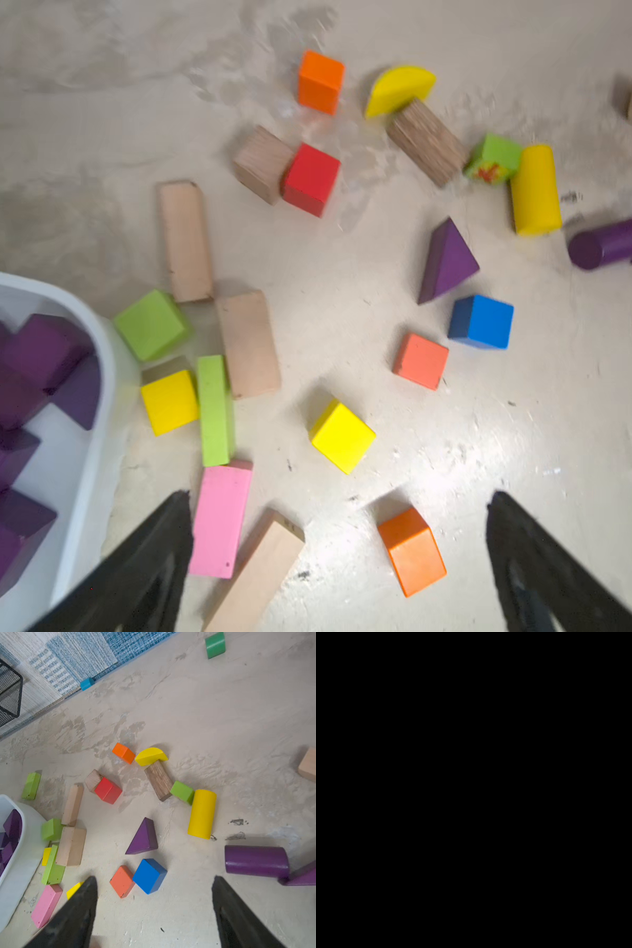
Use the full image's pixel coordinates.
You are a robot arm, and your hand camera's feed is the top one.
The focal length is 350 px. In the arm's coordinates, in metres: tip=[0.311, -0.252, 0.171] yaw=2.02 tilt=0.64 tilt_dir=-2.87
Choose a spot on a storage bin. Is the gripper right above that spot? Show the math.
Storage bin: pixel (101, 340)
Going straight down, the gripper lands at: (315, 428)
Offset right in the picture ≈ -0.106 m
Offset up in the picture ≈ 0.048 m
Picture right, in the arm's axes = (cos(yaw), sin(yaw)) = (cos(2.02), sin(2.02)) = (-0.434, 0.901)
Picture up, in the arm's axes = (-sin(yaw), cos(yaw)) = (-0.901, -0.434)
Move = offset right × picture right + offset up × picture up = -0.106 × (-0.434, 0.901) + 0.048 × (-0.901, -0.434) = (0.003, -0.116) m
Goal = tip + move = (0.311, -0.252) + (0.003, -0.116) = (0.314, -0.368) m
Distance to move = √(0.003² + (-0.116)²) = 0.116 m
Lined up (within 0.02 m)? 0.116 ≥ 0.02, so no
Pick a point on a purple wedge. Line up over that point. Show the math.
Purple wedge: pixel (446, 263)
Going straight down, the gripper lands at: (315, 428)
Offset right in the picture ≈ 0.087 m
Offset up in the picture ≈ 0.099 m
Picture right, in the arm's axes = (cos(yaw), sin(yaw)) = (cos(2.02), sin(2.02)) = (-0.434, 0.901)
Picture up, in the arm's axes = (-sin(yaw), cos(yaw)) = (-0.901, -0.434)
Move = offset right × picture right + offset up × picture up = 0.087 × (-0.434, 0.901) + 0.099 × (-0.901, -0.434) = (-0.127, 0.035) m
Goal = tip + move = (0.311, -0.252) + (-0.127, 0.035) = (0.184, -0.217) m
Distance to move = √((-0.127)² + 0.035²) = 0.132 m
Already lined up (within 0.02 m)? 0.132 ≥ 0.02, so no
